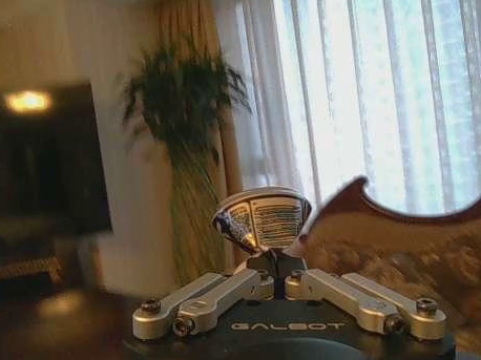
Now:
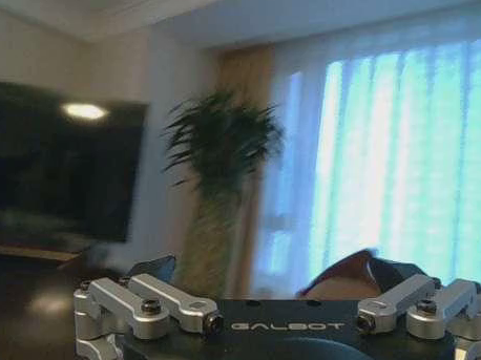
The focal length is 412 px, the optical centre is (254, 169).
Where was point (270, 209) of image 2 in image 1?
[247, 155]
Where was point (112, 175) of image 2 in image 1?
[74, 167]
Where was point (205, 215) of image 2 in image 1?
[183, 183]
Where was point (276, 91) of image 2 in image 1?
[223, 32]
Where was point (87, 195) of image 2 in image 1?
[54, 195]
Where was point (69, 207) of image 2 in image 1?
[39, 212]
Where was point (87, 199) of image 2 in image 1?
[56, 199]
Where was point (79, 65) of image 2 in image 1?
[2, 56]
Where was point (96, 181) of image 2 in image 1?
[58, 177]
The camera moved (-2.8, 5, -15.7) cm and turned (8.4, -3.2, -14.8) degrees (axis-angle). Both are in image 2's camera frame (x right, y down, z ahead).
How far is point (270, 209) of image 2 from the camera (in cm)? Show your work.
Match in image 1: (247, 155)
Lens distortion: small
Without the rotation = (247, 155) rotated by (-8.4, 3.2, 14.8) degrees = (266, 217)
Shift in y = 217 - 209 = 8 px, too small to triangulate
Depth ~ 307.9 cm
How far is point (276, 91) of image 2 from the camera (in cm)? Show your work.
Match in image 1: (223, 32)
Lens distortion: small
Without the rotation = (223, 32) rotated by (-8.4, 3.2, 14.8) degrees = (274, 96)
Shift in y = 96 - 91 = 5 px, too small to triangulate
Depth ~ 321.4 cm
